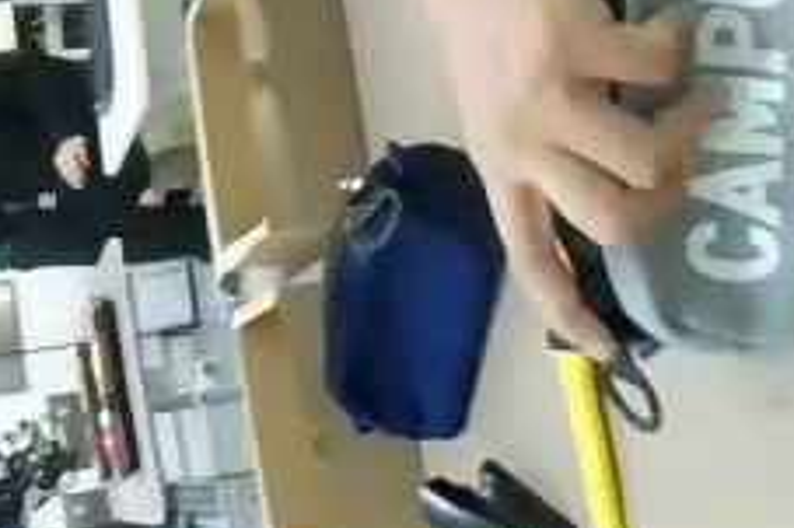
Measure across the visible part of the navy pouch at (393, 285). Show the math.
Physical size ≈ 10.8 cm
Opposite edges: (322, 267), (495, 312)
Apparent size = √((495 − 322)² + (312 − 267)²) = 179 px
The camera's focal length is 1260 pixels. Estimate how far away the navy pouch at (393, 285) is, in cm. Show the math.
Distance from the camera = focal length × physical size ÷ apparent size = 1260 × 10.8 ÷ 179 = 76.0 cm
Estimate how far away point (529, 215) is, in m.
0.481
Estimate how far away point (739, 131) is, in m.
0.455
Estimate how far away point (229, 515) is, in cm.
263.6
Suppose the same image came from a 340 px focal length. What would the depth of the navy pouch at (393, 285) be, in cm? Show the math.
Distance from the camera = focal length × physical size ÷ apparent size = 340 × 10.8 ÷ 179 = 20.5 cm
